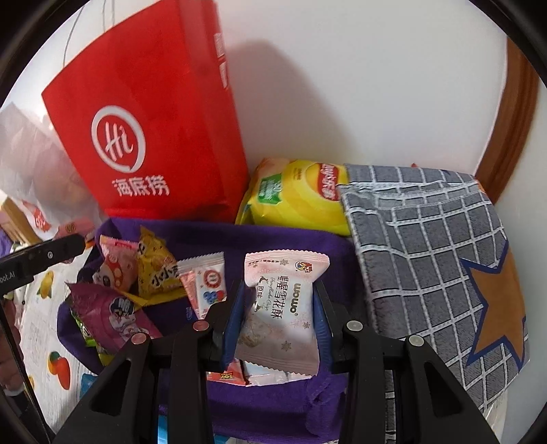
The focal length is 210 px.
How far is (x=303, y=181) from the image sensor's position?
25.1 centimetres

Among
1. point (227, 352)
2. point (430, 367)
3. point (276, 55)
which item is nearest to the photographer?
point (430, 367)

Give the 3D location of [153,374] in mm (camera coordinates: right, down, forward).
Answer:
(-46, 53, 55)

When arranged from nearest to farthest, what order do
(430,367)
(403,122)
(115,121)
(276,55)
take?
(430,367) < (115,121) < (276,55) < (403,122)

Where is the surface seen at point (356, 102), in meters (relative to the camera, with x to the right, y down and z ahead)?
(0.107, -0.177, 0.233)

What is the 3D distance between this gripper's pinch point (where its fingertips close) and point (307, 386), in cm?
9.5

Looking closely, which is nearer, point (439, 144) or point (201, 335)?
point (201, 335)

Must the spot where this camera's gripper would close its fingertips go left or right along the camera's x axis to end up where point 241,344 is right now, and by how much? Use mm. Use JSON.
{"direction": "left", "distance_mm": 20}

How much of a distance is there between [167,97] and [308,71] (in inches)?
7.03

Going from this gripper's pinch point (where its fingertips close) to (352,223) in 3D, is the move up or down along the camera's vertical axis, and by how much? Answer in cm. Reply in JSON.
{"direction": "up", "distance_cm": 4.5}

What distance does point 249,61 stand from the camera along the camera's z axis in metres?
0.197

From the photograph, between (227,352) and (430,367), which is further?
(227,352)

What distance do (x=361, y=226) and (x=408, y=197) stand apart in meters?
0.097

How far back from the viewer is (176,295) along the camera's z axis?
0.206 meters

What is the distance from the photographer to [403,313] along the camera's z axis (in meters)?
0.142

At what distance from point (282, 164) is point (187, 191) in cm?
12.9

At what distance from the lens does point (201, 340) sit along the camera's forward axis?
0.228ft

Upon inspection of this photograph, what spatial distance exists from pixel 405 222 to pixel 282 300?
19.2 cm

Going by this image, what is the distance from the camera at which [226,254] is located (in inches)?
9.36

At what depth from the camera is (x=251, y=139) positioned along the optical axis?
11.19 inches

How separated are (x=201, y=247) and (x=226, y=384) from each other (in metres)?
0.159

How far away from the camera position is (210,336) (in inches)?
2.89

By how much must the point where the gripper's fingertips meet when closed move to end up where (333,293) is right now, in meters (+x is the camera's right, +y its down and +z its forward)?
(0.049, 0.018, 0.049)

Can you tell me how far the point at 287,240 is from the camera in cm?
22.3

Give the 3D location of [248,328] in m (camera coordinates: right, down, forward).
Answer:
(-0.015, 0.049, 0.098)

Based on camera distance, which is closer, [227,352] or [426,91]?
[227,352]

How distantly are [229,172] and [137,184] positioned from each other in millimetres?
113
